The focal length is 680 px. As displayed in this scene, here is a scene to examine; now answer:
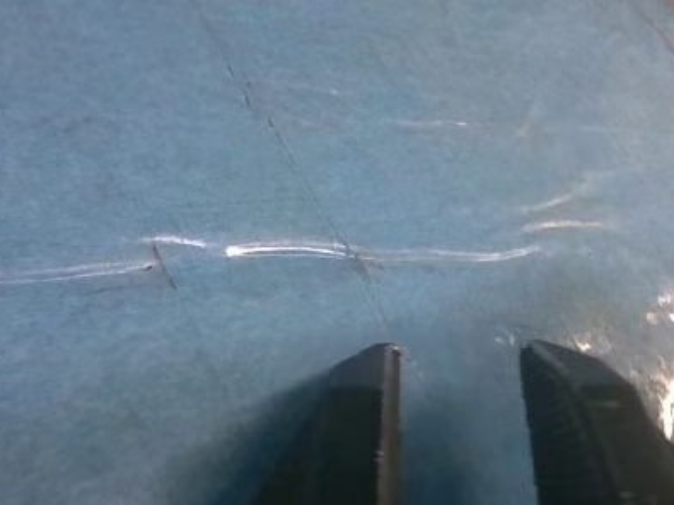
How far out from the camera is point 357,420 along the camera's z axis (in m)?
0.078

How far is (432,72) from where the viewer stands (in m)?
0.178

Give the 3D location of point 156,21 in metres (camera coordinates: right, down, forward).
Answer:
(-0.034, -0.044, 0.134)

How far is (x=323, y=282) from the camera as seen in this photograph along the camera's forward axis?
11.7 centimetres

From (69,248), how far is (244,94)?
0.172 feet

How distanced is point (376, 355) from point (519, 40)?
0.164m

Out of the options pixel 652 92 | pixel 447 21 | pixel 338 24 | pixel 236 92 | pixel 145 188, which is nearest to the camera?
pixel 145 188

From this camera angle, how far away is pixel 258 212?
11.9cm

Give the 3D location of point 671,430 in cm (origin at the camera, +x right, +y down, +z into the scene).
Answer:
(7.1, 3.8, 13.5)

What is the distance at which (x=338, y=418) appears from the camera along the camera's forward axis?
7.9 centimetres

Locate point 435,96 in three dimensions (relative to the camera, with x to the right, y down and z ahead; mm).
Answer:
(25, -39, 172)

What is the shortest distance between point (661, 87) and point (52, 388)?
27.0 cm

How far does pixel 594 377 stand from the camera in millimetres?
80

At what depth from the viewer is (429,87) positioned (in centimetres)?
17.2

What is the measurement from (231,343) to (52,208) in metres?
0.032

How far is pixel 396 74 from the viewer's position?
16.8 centimetres

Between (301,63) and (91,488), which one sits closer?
(91,488)

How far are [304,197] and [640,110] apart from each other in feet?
0.574

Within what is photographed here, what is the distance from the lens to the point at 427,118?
0.163 metres

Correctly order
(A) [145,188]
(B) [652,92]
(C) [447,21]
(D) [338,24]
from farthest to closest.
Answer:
(B) [652,92] > (C) [447,21] > (D) [338,24] > (A) [145,188]

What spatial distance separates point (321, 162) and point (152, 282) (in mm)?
47

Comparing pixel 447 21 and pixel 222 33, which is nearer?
pixel 222 33

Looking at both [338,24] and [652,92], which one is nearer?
[338,24]
